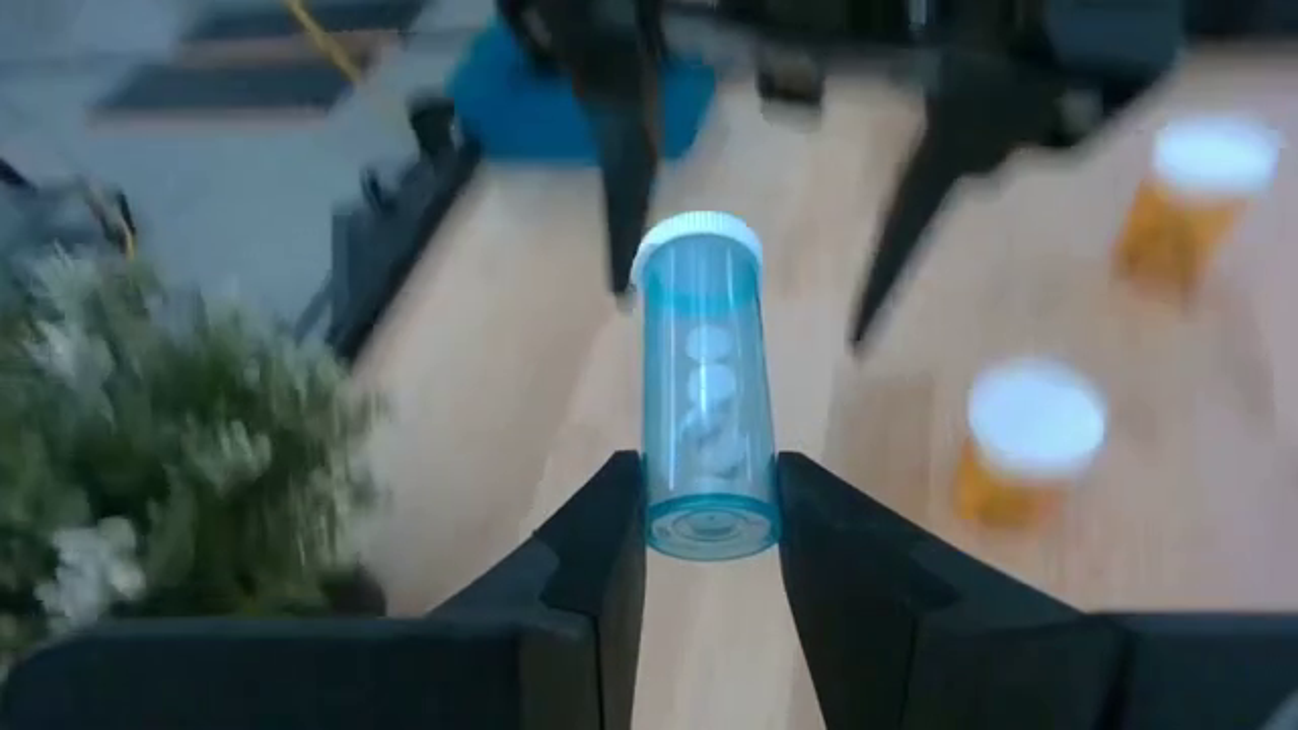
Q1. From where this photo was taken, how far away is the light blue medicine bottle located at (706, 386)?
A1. ~109 mm.

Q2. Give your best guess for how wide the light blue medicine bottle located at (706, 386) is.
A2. ~22 mm.

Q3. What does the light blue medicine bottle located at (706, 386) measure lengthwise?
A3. ~65 mm.

